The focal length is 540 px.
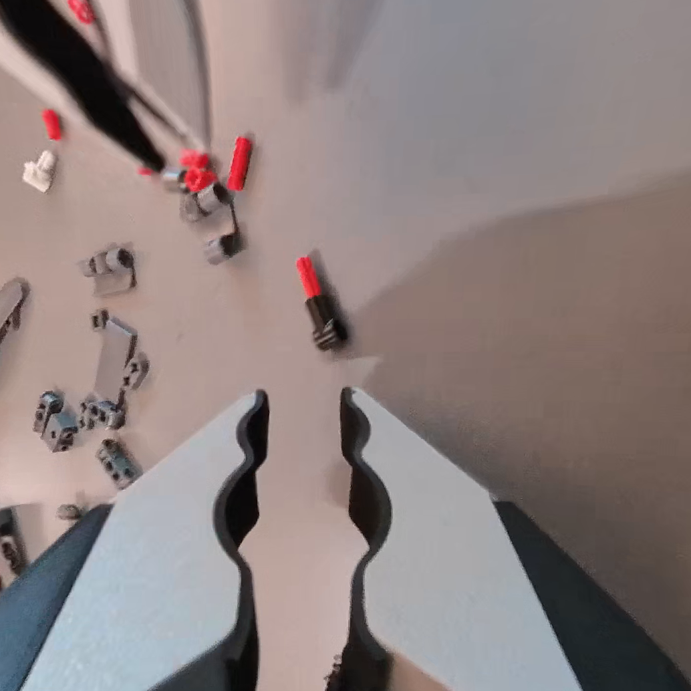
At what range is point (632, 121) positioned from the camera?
0.13 metres

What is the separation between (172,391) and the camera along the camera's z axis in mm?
205

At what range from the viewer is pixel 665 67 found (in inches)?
5.15

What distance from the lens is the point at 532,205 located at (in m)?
0.14

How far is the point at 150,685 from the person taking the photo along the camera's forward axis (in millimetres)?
56

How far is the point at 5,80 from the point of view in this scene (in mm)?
253

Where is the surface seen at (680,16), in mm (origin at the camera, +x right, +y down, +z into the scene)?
(66, -63, 130)

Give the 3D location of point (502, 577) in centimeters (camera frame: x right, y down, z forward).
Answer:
(2.3, 3.5, 7.6)

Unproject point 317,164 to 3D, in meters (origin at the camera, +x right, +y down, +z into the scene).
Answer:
(-0.010, -0.050, 0.173)

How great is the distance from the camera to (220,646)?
62 millimetres

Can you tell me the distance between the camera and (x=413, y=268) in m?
0.16

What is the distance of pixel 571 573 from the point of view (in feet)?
0.26
